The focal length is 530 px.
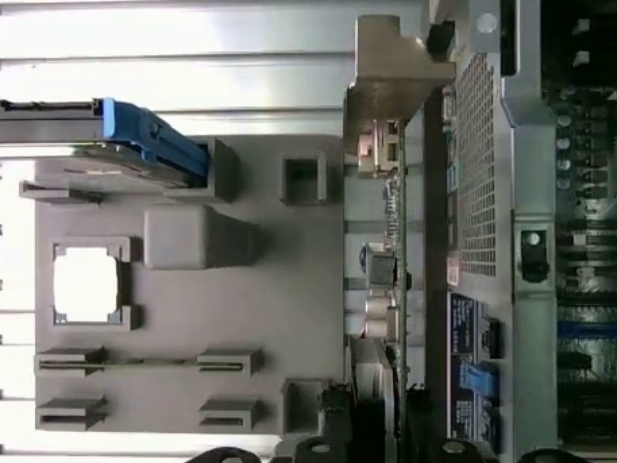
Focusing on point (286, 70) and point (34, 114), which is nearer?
point (34, 114)

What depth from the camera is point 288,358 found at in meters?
0.366

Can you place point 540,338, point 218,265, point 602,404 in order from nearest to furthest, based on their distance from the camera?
1. point 540,338
2. point 218,265
3. point 602,404

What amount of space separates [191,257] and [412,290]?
182 mm

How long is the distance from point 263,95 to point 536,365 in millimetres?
267

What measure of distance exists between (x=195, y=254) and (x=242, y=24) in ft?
0.722

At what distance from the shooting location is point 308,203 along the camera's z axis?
0.364 m

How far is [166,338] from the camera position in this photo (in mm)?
375

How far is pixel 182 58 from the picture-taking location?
39.2cm

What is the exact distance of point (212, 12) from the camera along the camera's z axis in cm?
39.0

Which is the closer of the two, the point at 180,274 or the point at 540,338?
the point at 540,338

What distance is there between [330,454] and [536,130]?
0.490 ft

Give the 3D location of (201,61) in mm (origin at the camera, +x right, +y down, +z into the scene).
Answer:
(-75, -121, 390)

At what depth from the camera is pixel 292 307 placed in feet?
1.209

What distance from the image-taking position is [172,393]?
0.370m

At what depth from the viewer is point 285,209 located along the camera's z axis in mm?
373

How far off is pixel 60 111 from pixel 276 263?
0.583 ft

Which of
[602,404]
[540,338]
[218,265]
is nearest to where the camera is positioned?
[540,338]

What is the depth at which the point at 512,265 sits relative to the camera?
199 millimetres

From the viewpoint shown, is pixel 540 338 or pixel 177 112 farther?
pixel 177 112

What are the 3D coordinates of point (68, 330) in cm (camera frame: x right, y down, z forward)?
(-16.2, 6.7, 36.8)

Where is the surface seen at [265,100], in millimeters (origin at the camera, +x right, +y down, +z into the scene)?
(-30, -92, 383)

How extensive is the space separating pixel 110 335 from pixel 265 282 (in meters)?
0.115
